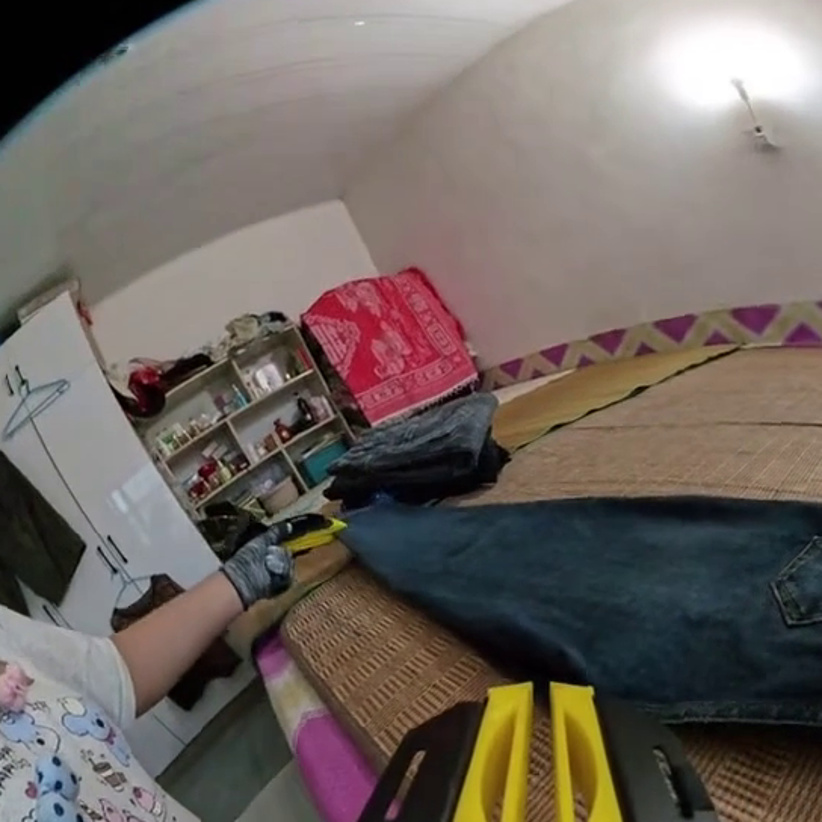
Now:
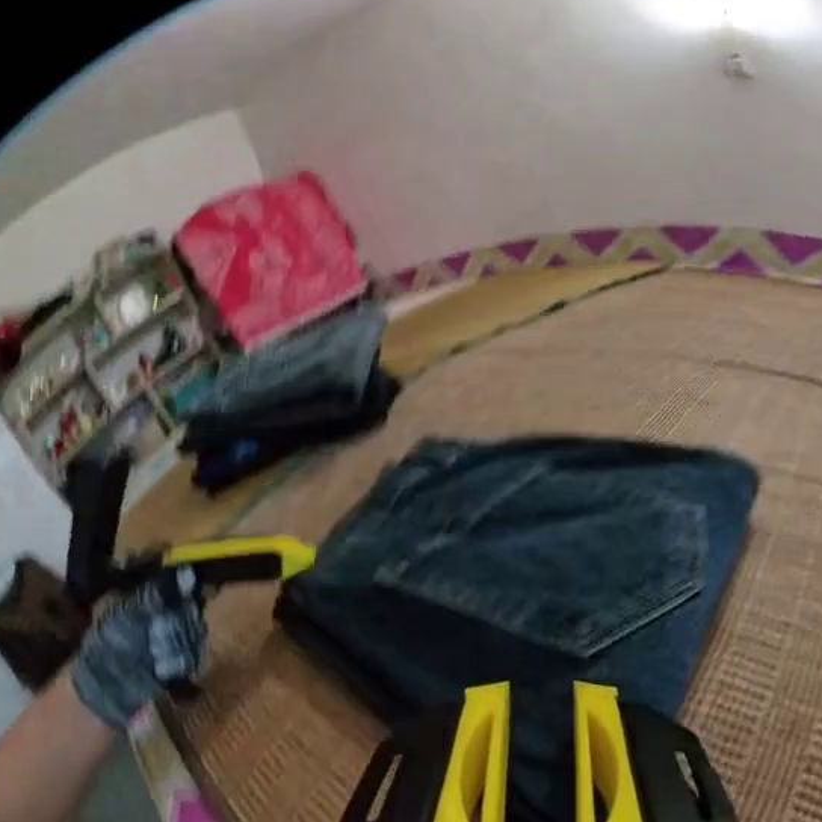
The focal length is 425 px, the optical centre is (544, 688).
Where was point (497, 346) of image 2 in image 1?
[584, 425]
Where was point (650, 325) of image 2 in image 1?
[706, 401]
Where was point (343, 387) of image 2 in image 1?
[462, 453]
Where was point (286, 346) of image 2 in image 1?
[409, 422]
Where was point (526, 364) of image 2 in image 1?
[608, 437]
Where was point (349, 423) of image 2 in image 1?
[467, 482]
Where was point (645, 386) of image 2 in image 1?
[700, 446]
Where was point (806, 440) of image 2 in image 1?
[819, 469]
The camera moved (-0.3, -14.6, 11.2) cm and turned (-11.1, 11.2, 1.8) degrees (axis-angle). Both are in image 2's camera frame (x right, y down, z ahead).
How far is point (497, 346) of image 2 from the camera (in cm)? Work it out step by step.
Same point in image 1: (584, 425)
Lens distortion: too large to triangulate
Depth by eye ≈ 72.2 cm
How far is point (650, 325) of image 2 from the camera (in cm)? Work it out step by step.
Same point in image 1: (706, 401)
Lens distortion: too large to triangulate
Depth by eye ≈ 67.9 cm
